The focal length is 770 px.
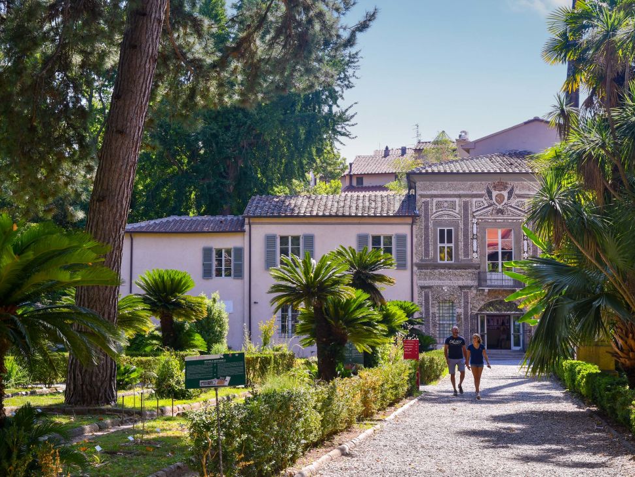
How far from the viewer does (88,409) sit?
41.4 ft

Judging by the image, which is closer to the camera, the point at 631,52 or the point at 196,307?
the point at 631,52

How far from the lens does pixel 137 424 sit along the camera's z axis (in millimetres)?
11625

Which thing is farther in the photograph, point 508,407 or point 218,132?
point 218,132

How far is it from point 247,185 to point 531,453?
31.9 metres

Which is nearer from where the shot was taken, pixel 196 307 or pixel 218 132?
pixel 196 307

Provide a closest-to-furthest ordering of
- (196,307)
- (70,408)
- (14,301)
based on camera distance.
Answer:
(14,301) → (70,408) → (196,307)

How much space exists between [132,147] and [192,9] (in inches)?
192

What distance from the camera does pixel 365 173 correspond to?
6760cm

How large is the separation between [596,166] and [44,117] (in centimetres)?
1041

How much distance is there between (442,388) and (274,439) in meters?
13.8

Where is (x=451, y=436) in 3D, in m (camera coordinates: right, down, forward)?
(2.01, 2.97, 11.56)

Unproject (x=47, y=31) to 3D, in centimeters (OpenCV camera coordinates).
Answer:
(-503, -385, 1428)

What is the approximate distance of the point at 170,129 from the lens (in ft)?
130

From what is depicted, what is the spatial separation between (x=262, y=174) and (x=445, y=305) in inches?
473

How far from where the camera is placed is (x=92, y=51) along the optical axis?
15062 mm

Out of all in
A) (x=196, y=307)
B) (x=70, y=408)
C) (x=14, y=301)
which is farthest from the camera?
(x=196, y=307)

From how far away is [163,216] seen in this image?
42456 millimetres

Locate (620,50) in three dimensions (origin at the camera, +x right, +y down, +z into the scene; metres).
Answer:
(6.06, -3.74, 15.40)

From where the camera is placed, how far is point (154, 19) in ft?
45.4

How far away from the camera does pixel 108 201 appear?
13.5m

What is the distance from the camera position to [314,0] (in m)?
16.6

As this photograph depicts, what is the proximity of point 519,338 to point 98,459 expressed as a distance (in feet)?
106
